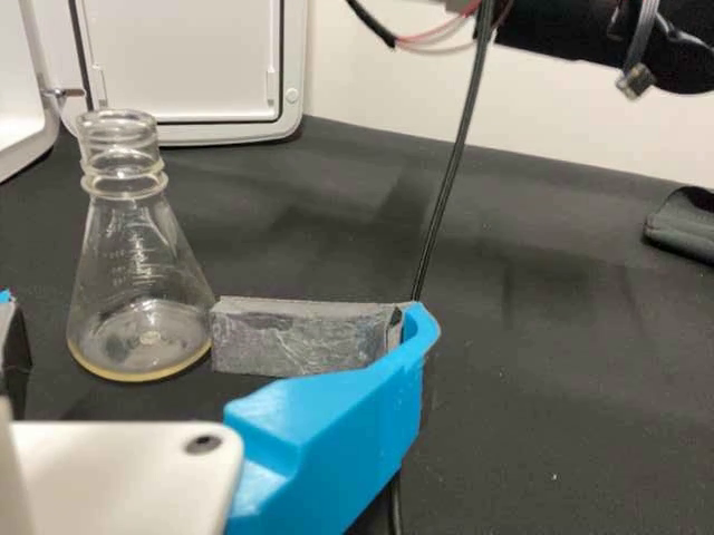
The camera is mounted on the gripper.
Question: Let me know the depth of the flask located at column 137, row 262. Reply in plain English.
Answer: In this image, the depth of the flask located at column 137, row 262 is roughly 250 mm.

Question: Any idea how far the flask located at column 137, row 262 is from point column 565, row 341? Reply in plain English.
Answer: The 3D distance between the flask located at column 137, row 262 and point column 565, row 341 comes to 272 mm.

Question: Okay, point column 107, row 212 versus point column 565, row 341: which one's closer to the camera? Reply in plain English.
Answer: Looking at point column 107, row 212 and point column 565, row 341, the camera sits closer to point column 107, row 212.

